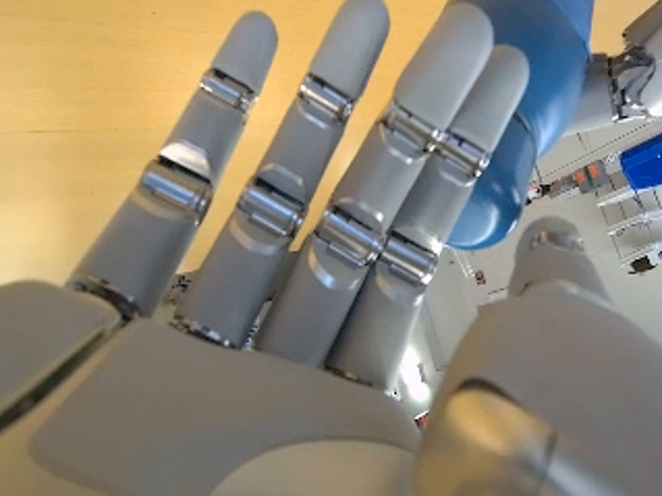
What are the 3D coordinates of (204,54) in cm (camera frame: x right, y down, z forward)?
(-17.8, -25.3, 65.7)

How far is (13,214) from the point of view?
3.208ft

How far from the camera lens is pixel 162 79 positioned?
683 mm

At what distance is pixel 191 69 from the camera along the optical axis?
682 mm

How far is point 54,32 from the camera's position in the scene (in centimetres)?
52.7

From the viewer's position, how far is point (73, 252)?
1323 mm

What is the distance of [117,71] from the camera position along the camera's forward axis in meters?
0.630

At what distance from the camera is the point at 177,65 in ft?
2.164

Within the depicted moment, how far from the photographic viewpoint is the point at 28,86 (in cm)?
60.6

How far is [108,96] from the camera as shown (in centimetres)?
68.2
